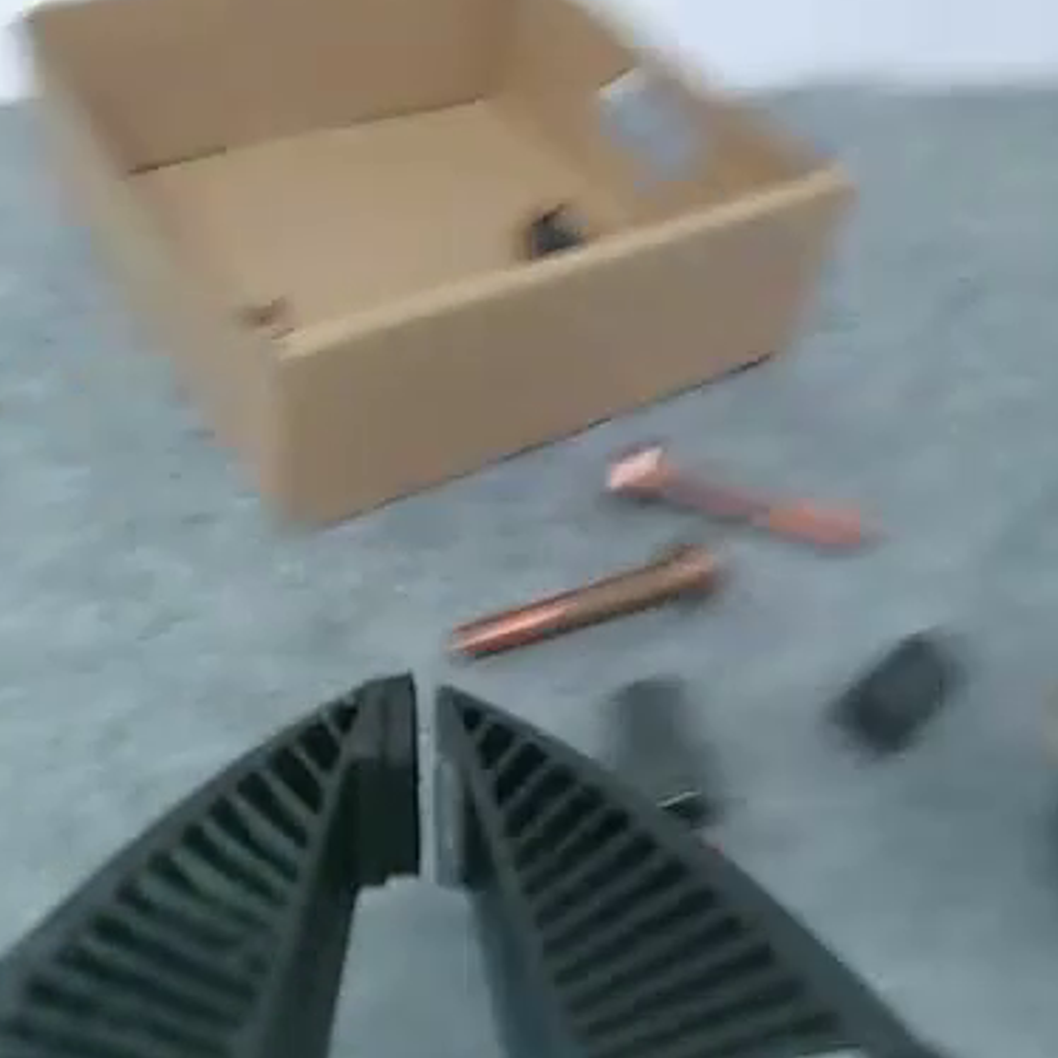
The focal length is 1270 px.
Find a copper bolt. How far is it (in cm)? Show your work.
Pixel: (688, 570)
Opposite edges: (454, 650), (720, 561)
Size in the image = sqrt((720 - 454)^2 + (650 - 561)^2) = 280 px
Real size ≈ 7.4 cm
Depth = focal length * real size / size in the image = 1270 * 7.4 / 280 = 33.6 cm
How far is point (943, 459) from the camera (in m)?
0.397
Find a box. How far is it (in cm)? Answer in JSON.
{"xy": [312, 157], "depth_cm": 47.5}
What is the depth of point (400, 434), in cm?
33.7
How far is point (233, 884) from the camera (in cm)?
10.0
